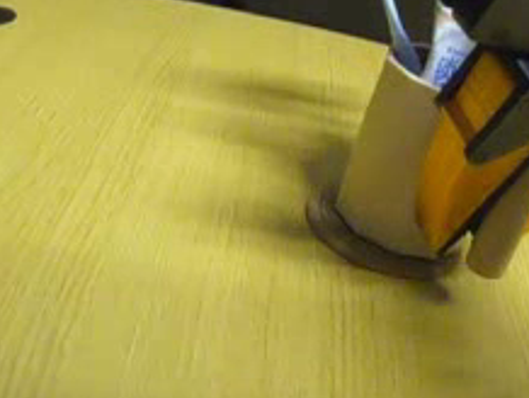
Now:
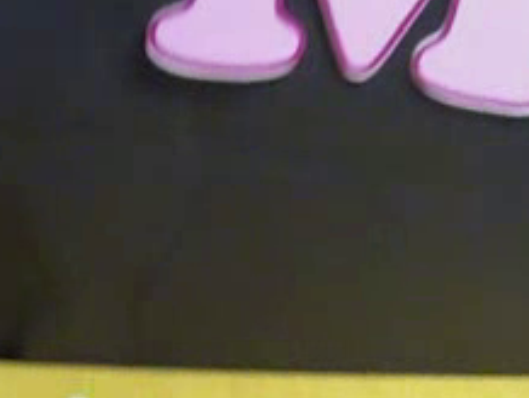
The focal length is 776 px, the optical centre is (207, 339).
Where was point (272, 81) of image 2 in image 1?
out of view
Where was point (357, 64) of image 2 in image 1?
out of view
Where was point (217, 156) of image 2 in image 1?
out of view
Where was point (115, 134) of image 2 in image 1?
out of view
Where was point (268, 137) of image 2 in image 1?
out of view
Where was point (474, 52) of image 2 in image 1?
out of view
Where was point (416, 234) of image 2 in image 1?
out of view
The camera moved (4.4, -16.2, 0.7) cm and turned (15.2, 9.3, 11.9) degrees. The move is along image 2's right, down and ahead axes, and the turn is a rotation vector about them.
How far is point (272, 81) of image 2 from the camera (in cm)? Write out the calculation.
Same point in image 1: out of view, so can't triangulate
Depth: about 55.9 cm
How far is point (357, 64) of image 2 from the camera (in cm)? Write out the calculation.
Same point in image 1: out of view, so can't triangulate
Depth: about 55.8 cm
